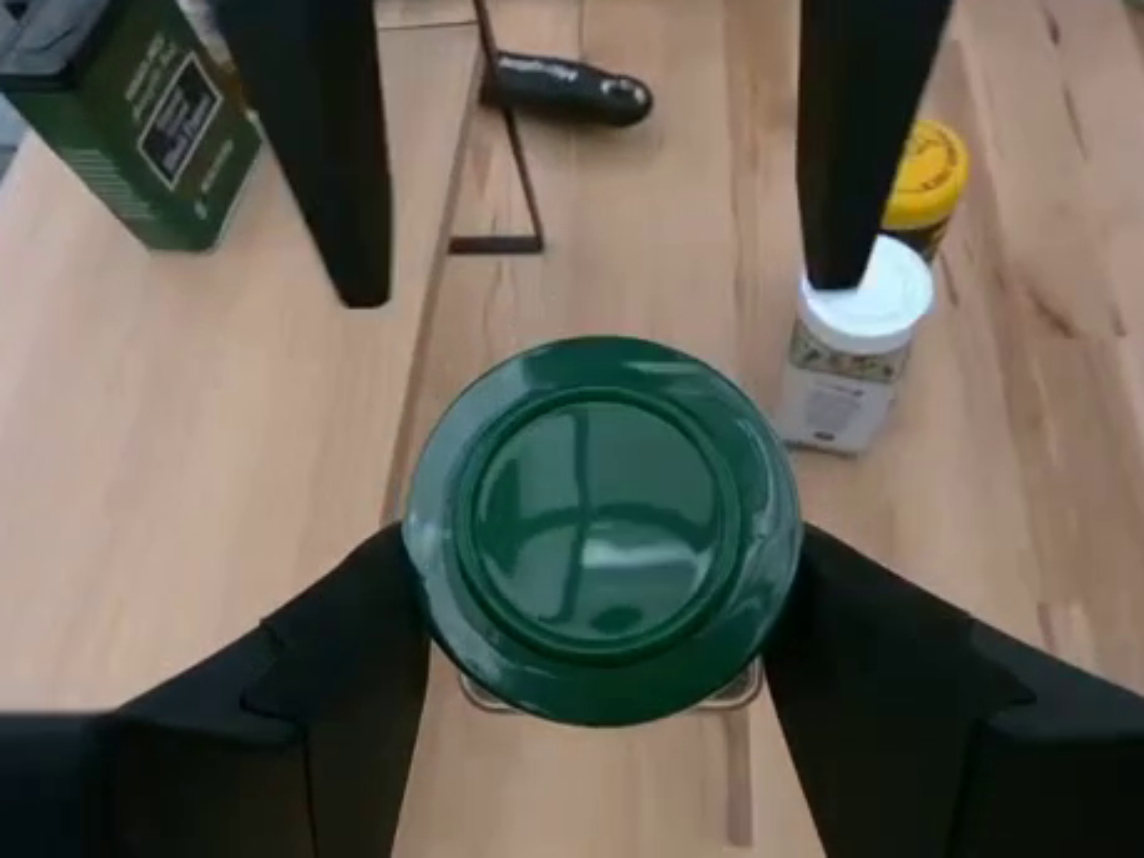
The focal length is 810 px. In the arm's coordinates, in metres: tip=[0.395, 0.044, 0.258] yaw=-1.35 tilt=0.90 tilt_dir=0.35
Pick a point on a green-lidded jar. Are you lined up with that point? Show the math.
Green-lidded jar: pixel (599, 522)
Where the gripper would land if it went straight down: (599, 558)
Offset right in the picture: about 0.003 m
Offset up in the picture: about -0.006 m, ignoring height (the point only appears above the landing spot because of the viewpoint)
Picture right, in the arm's axes = (cos(yaw), sin(yaw)) = (cos(-1.35), sin(-1.35)) = (0.219, -0.976)
Picture up, in the arm's axes = (-sin(yaw), cos(yaw)) = (0.976, 0.219)
Move = offset right * picture right + offset up * picture up = 0.003 * (0.219, -0.976) + (-0.006) * (0.976, 0.219) = (-0.005, -0.004) m
Goal = tip + move = (0.395, 0.044) + (-0.005, -0.004) = (0.390, 0.040) m
Length of the move = sqrt((-0.005)^2 + (-0.004)^2) = 0.006 m
Lined up (within 0.02 m)? 0.006 < 0.02, so yes
